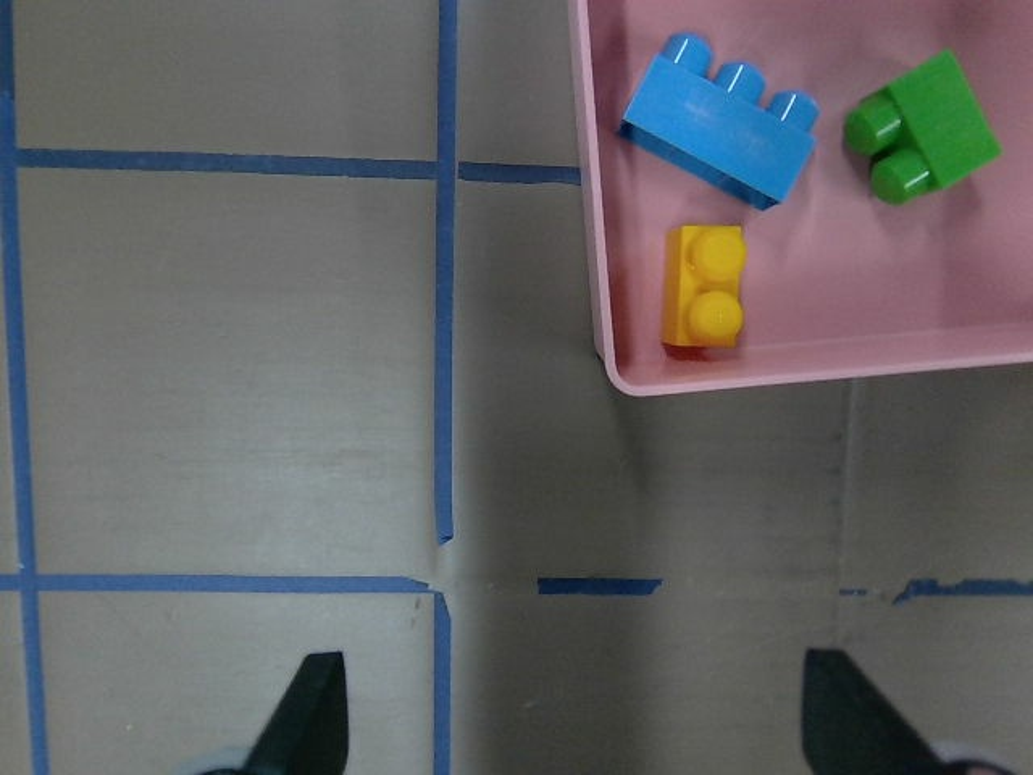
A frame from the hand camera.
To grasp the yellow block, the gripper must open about 0.039 m.
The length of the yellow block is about 0.059 m.
